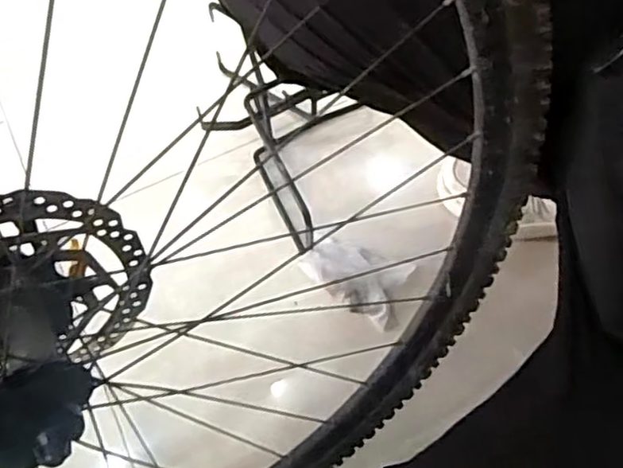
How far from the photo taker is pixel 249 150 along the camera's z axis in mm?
810

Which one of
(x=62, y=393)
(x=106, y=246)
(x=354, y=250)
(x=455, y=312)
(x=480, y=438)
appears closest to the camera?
(x=62, y=393)

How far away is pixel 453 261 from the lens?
19.16 inches

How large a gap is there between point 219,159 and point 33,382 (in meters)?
0.517

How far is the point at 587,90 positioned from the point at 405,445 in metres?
0.403

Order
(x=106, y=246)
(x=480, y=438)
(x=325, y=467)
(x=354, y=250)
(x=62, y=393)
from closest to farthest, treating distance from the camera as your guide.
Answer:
(x=62, y=393)
(x=106, y=246)
(x=480, y=438)
(x=325, y=467)
(x=354, y=250)

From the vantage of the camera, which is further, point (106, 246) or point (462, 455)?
point (462, 455)

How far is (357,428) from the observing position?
59.1 centimetres

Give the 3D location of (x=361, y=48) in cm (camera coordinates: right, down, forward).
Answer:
(3.6, -13.2, 45.2)

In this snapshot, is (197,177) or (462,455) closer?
(462,455)

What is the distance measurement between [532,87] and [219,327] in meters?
0.405

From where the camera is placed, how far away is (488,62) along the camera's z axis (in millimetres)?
363

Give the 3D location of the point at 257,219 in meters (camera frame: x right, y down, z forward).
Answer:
(-0.067, -0.018, 0.797)

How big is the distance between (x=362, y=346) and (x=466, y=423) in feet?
0.619

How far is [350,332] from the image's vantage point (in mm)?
682

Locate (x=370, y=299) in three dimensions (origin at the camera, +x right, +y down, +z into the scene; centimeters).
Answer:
(6.5, 7.2, 69.7)

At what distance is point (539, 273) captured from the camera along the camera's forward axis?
72.7cm

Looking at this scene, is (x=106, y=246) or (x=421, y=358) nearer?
(x=106, y=246)

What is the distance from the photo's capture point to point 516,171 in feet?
1.420

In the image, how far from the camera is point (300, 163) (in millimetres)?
802

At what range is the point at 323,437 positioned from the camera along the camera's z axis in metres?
0.583

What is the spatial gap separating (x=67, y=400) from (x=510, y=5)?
1.016ft

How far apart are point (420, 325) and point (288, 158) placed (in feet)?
1.137
